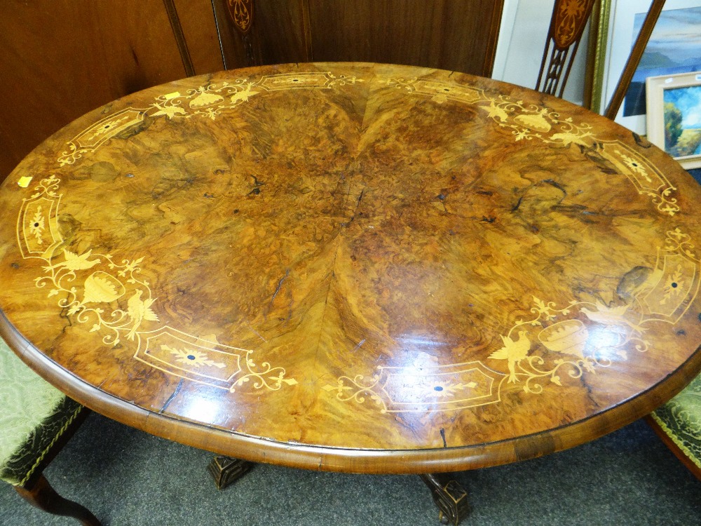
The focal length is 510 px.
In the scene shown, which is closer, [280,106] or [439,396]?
[439,396]

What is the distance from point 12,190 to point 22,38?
0.96 meters

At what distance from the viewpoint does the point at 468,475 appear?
4.82 feet

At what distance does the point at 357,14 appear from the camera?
2.26 meters

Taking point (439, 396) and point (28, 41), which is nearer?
point (439, 396)

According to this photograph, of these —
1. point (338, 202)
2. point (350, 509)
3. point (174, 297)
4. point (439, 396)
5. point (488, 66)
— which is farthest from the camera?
point (488, 66)

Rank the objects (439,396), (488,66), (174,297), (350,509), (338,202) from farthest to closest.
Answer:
(488,66)
(350,509)
(338,202)
(174,297)
(439,396)

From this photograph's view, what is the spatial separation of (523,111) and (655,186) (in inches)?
15.9

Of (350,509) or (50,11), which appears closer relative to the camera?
(350,509)

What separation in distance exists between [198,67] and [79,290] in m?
1.69

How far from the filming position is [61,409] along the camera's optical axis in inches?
43.9

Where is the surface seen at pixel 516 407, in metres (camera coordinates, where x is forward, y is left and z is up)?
(0.77, -0.25, -0.22)

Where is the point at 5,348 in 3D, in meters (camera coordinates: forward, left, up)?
(1.18, 0.80, -0.20)

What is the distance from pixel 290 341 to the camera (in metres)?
0.86

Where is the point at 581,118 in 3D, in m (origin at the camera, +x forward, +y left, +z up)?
(1.35, -0.61, 0.38)

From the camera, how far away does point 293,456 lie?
0.73 metres

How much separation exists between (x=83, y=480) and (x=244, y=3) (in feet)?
5.00

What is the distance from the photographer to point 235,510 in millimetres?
1397

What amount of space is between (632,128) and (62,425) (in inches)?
102

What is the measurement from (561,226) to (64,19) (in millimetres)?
1826

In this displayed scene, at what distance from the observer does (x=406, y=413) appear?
763 millimetres

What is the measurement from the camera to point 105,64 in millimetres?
2004

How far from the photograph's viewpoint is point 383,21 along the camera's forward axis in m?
2.27
